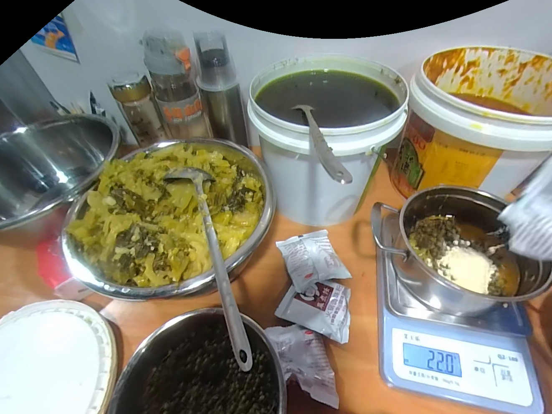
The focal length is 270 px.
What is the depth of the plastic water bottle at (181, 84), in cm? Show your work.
Edge pixels: (160, 29), (189, 138)
Actual size ≈ 20.0 cm
Size in pixels = √((189 - 160)² + (138 - 29)²) = 113 px
Depth = focal length × actual size / size in pixels = 270 × 20.0 / 113 = 47.8 cm
